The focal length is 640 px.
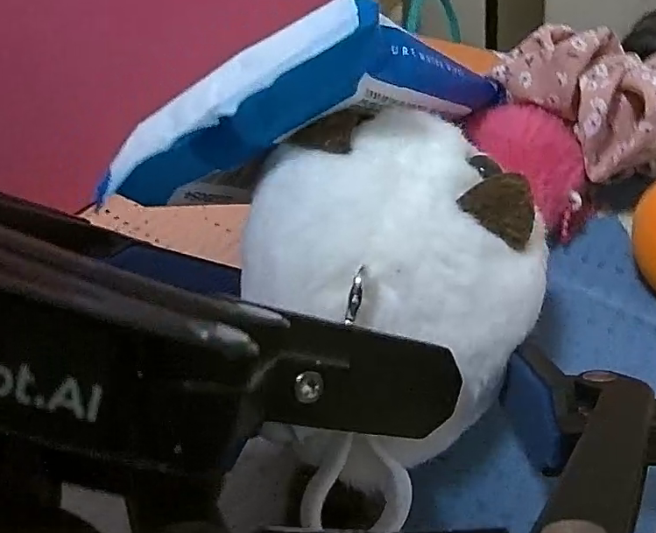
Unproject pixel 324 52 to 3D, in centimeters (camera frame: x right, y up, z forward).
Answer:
(-0.1, 4.1, 12.2)

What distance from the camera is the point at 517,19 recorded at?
113.5cm

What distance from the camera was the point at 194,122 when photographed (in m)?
0.133

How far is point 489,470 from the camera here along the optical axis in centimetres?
15.5

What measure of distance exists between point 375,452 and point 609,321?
10.3 cm

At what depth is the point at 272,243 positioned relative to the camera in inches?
4.82

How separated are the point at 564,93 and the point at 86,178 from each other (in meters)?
0.189

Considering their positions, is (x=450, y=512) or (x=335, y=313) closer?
(x=335, y=313)

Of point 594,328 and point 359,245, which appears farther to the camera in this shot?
point 594,328

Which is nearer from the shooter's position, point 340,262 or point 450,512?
point 340,262

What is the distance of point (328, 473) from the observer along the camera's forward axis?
12.2cm

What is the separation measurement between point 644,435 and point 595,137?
0.150 m

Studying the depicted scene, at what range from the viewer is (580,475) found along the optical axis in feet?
0.223

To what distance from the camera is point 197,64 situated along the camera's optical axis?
279 millimetres

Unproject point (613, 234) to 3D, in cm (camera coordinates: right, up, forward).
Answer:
(10.2, 1.0, 21.8)

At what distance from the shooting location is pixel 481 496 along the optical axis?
0.149 metres

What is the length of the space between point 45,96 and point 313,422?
187 mm
